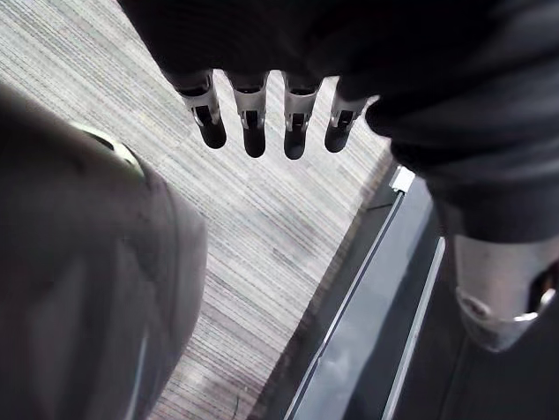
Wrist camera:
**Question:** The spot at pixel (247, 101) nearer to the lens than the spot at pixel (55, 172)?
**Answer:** no

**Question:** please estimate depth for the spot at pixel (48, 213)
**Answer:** approximately 10.1 centimeters

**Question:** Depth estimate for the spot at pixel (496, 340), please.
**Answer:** approximately 8.4 centimeters

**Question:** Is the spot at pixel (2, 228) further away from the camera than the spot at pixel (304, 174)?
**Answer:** no

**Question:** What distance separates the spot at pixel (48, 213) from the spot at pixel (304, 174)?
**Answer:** approximately 57.1 centimeters

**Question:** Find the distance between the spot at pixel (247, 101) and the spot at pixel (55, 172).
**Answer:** approximately 8.4 centimeters

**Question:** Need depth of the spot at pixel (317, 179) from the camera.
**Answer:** approximately 65.7 centimeters

